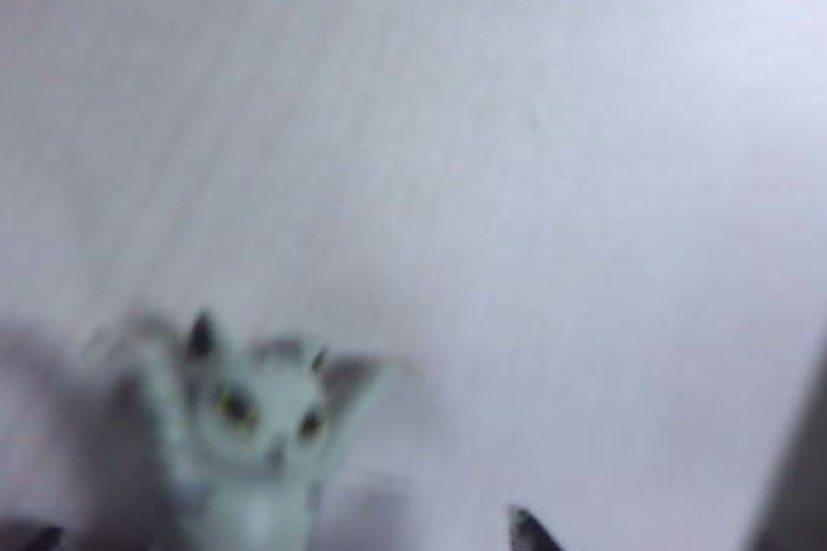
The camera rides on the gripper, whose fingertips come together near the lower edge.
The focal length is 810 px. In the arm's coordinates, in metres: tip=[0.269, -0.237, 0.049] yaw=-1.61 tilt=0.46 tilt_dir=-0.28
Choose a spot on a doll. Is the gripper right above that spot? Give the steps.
Doll: at (239, 478)
Where the gripper would land: (289, 522)
Error right in the image ≈ -0.006 m
Error up in the image ≈ 0.006 m
Image right, in the arm's axes = (cos(yaw), sin(yaw)) = (cos(-1.61), sin(-1.61)) = (-0.039, -0.999)
Image up, in the arm's axes = (-sin(yaw), cos(yaw)) = (0.999, -0.039)
Move = error right · image right + error up · image up = -0.006 · (-0.039, -0.999) + 0.006 · (0.999, -0.039) = (0.006, 0.006) m
Target = tip + move = (0.269, -0.237) + (0.006, 0.006) = (0.275, -0.231) m
Length of the move = √(0.006² + 0.006²) = 0.008 m
Lined up (within 0.02 m)? 0.008 < 0.02, so yes
